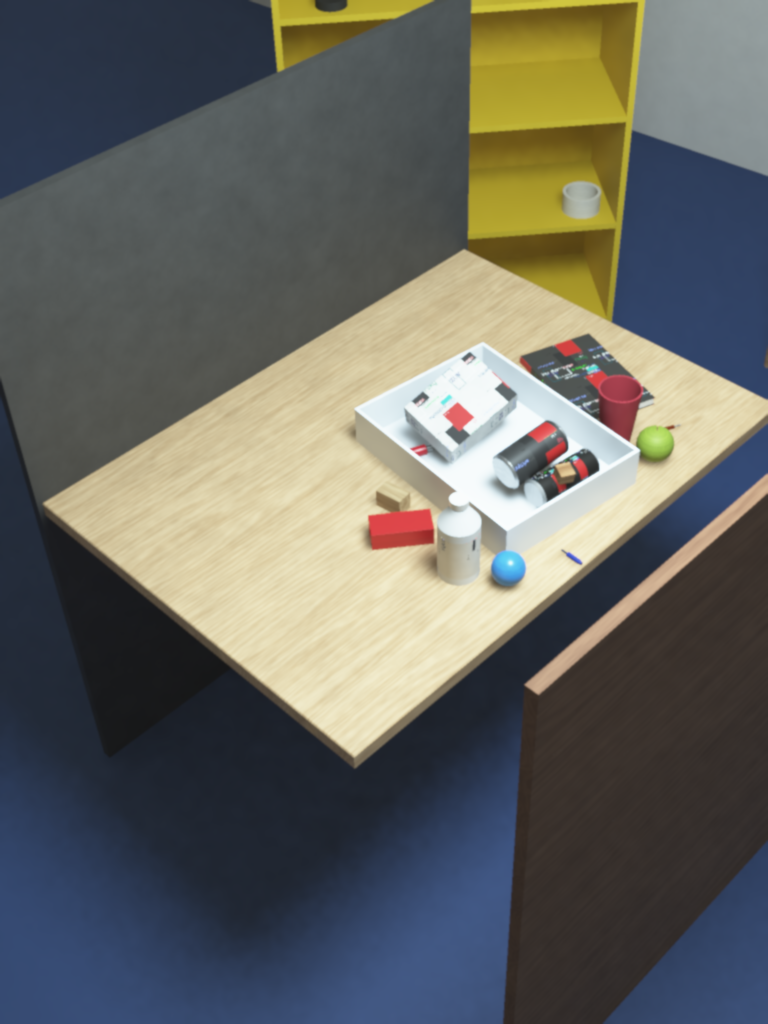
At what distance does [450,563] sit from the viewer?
2.127 metres

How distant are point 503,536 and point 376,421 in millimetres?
390

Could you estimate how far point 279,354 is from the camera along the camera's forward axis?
8.519 ft

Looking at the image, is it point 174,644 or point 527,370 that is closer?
point 527,370

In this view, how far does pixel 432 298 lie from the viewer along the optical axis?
8.990ft

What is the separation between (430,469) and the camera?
225.1 centimetres

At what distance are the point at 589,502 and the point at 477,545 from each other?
0.825ft

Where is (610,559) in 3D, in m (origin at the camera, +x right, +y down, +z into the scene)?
(0.538, 0.113, 3.199)

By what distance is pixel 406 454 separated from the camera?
2.295m

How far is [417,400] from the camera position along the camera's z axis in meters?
2.355

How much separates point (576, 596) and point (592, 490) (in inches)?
35.85

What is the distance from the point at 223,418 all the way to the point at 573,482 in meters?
0.662

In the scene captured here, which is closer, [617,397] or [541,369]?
[617,397]

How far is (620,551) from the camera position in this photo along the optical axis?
3218mm

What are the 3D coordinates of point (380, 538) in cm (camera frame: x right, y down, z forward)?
(-0.6, 4.3, 220.5)

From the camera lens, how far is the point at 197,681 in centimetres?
292.3

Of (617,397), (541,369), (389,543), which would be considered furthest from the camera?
(541,369)

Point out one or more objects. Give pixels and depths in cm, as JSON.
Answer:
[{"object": "can", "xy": [549, 485], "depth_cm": 224.9}, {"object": "box", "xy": [460, 407], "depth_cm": 234.3}]
